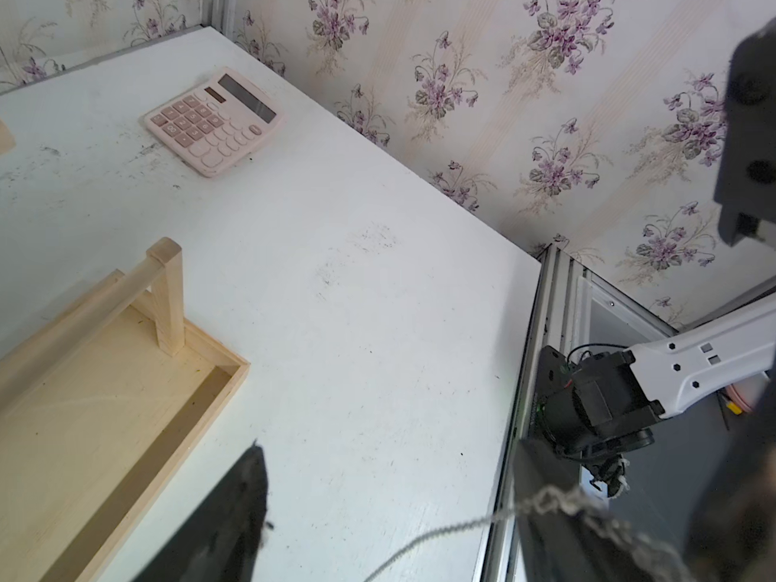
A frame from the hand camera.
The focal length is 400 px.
**Question:** Does the pale wooden display stand at <5, 503> lie closer than 640 mm to the tips of the claw?
**Answer:** Yes

